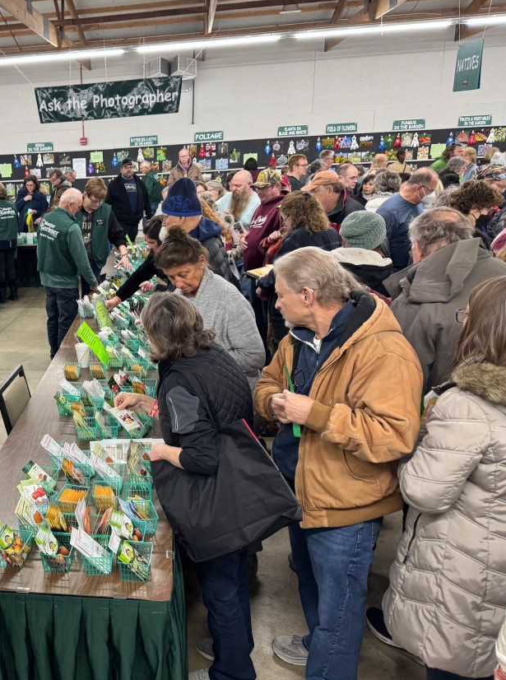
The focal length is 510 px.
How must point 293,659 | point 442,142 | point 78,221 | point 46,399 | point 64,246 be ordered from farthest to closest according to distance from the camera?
point 442,142, point 78,221, point 64,246, point 46,399, point 293,659

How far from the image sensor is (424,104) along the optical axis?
1121 centimetres

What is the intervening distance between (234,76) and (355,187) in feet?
20.5

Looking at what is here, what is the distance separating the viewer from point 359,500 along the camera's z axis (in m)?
1.70

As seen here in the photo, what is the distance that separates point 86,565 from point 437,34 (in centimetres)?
1231

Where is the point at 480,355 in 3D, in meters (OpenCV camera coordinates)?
(0.65, 0.04, 1.47)

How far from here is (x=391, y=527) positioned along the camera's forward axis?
10.6ft

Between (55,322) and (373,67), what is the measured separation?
9431 millimetres

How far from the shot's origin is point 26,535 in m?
1.77

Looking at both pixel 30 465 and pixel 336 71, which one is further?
pixel 336 71

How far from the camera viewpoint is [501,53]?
1075 centimetres

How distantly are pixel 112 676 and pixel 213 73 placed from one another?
40.3 ft

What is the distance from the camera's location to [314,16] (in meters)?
10.5

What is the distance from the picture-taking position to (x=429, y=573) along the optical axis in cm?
159

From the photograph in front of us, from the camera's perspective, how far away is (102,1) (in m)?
9.69

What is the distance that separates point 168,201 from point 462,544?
2.57 m

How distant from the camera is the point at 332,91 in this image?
11.4 metres

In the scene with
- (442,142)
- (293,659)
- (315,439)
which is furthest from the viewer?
(442,142)

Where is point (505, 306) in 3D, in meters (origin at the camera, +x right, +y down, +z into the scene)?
(0.70, -0.09, 1.42)

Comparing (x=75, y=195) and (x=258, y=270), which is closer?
(x=258, y=270)

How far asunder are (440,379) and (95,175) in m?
12.0

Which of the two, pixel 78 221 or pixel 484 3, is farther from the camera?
pixel 484 3

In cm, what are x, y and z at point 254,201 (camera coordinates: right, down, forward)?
(2, -155, 575)
